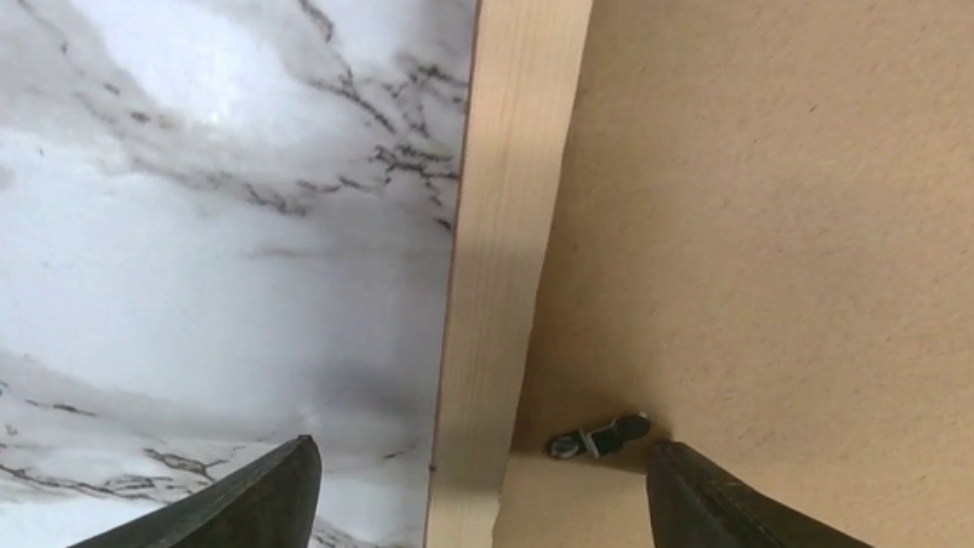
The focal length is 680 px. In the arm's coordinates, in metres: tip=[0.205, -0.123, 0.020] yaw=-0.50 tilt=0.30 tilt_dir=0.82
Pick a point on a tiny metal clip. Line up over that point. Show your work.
Tiny metal clip: at (595, 439)
Going straight down, the gripper lands at: (486, 459)
Offset right in the image: about 0.024 m
Offset up in the image: about 0.002 m
Image right, in the arm's axes = (cos(yaw), sin(yaw)) = (cos(-0.50), sin(-0.50)) = (0.878, -0.479)
Image up, in the arm's axes = (-sin(yaw), cos(yaw)) = (0.479, 0.878)
Move = offset right * image right + offset up * image up = 0.024 * (0.878, -0.479) + 0.002 * (0.479, 0.878) = (0.022, -0.010) m
Goal = tip + move = (0.205, -0.123) + (0.022, -0.010) = (0.227, -0.133) m
Distance to move = sqrt(0.022^2 + (-0.010)^2) = 0.024 m
Lined up to begin with (within 0.02 m)? 0.024 >= 0.02, so no
